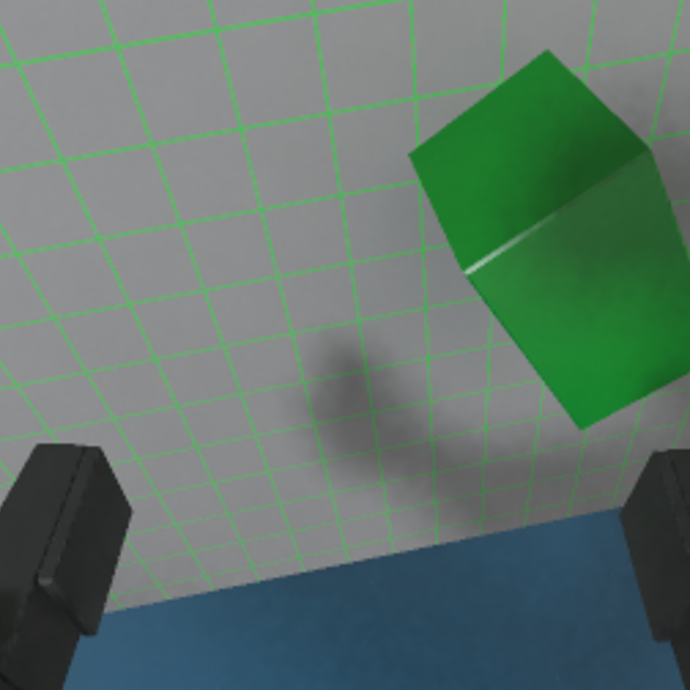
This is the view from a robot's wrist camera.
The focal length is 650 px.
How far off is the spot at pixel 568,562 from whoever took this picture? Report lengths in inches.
24.8
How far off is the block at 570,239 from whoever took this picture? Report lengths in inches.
5.1
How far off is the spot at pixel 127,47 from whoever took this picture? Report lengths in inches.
5.9
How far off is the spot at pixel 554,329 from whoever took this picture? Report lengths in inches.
5.7
